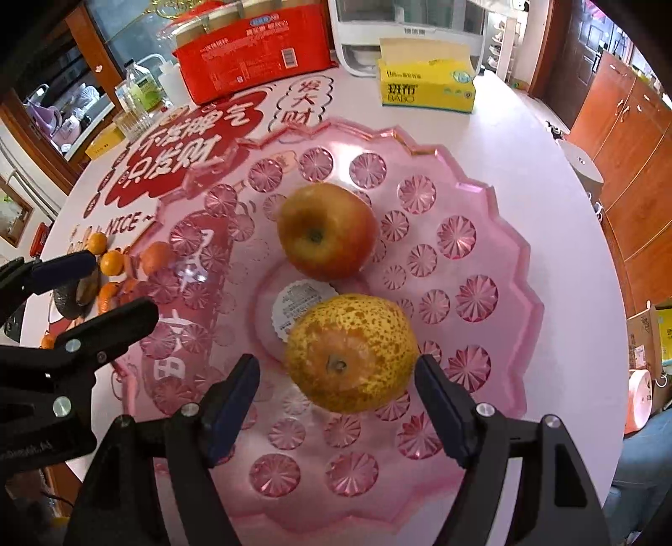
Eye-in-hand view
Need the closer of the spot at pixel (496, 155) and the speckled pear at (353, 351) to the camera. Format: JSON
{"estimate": "speckled pear at (353, 351)"}

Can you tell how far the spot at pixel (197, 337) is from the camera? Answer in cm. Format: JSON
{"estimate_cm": 16.9}

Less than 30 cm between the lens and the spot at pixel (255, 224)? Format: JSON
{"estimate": true}

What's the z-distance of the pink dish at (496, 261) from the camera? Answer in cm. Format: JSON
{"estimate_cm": 12.9}

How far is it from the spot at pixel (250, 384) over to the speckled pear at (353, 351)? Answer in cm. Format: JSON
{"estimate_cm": 4.8}

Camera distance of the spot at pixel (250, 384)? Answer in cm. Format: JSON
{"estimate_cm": 9.9}

